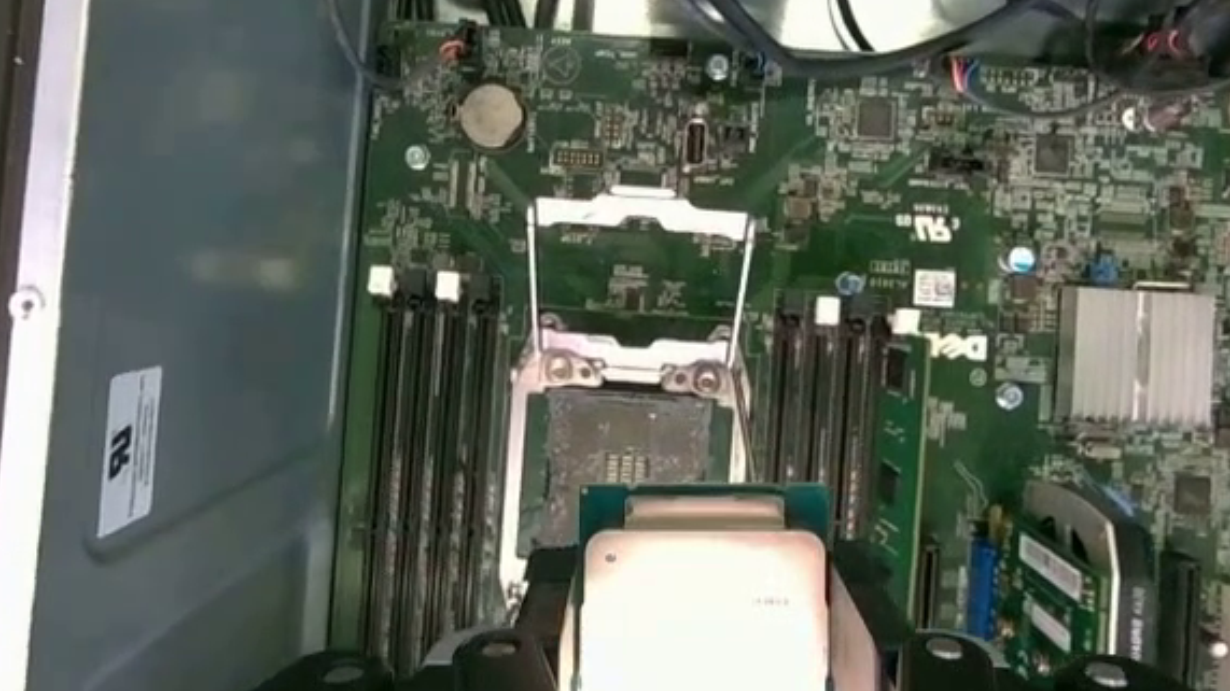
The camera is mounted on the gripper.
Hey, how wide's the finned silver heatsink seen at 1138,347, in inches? 1.8 in.
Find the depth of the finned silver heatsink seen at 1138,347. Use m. 0.263 m.
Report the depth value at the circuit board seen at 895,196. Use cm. 27.5 cm.
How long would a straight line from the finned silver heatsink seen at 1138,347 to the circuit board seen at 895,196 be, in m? 0.088 m.
